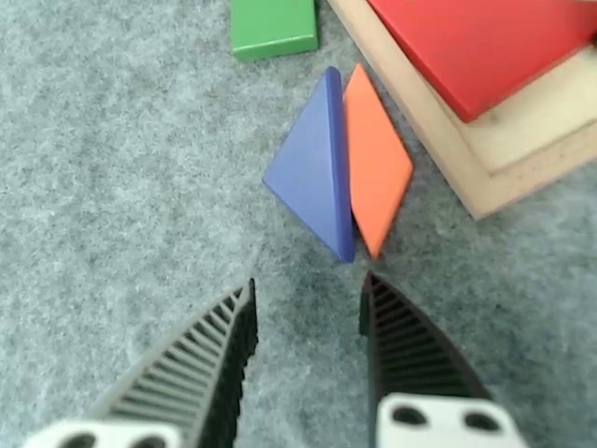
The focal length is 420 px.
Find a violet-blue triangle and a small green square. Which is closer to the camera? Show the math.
Violet-blue triangle: at (312, 176), depth: about 13.7 cm
Small green square: at (273, 22), depth: about 16.4 cm
Depths: 13.7 < 16.4
Closer to the camera: violet-blue triangle
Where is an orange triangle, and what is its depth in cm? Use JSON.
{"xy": [373, 169], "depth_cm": 13.6}
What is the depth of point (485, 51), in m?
0.139
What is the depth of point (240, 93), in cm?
16.9
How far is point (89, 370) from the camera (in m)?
0.159
